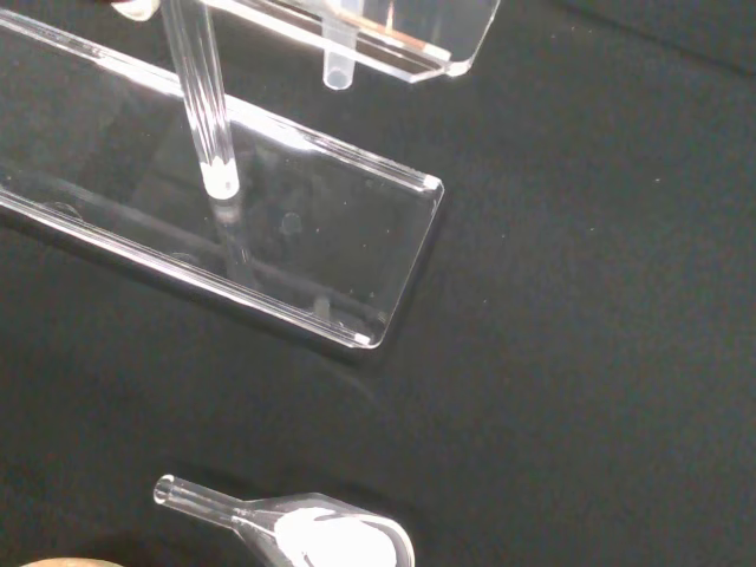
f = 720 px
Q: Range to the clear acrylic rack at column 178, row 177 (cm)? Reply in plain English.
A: The distance from the camera to the clear acrylic rack at column 178, row 177 is 34.9 centimeters.
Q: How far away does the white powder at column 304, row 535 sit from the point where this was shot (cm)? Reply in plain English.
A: The camera sees the white powder at column 304, row 535 at a depth of 28.3 centimeters.
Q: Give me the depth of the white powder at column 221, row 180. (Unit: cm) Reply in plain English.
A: Judging by eye, the white powder at column 221, row 180 is 33.1 centimeters from the camera.
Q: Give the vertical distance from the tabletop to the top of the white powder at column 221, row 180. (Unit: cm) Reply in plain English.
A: The top of the white powder at column 221, row 180 is 3.2 centimeters above the tabletop.
